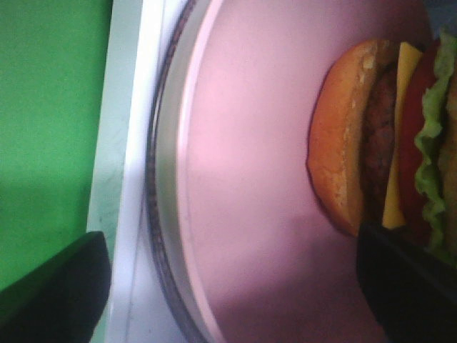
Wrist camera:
### What is the burger at pixel x=378, y=143's position relative to the fingertips, in the tool frame?
Right 2.7 inches, up 0.8 inches and forward 2.0 inches.

### How far should you strafe to line up with the pink plate at pixel x=250, y=179?
Right 0.4 inches.

### Compute the distance along the gripper's forward axis from the finger tips to the pink plate at pixel x=250, y=179.
~1.8 inches.

### Find how much the pink plate at pixel x=250, y=179 is above or below the end effector axis, per the wrist camera.
Up 0.2 inches.

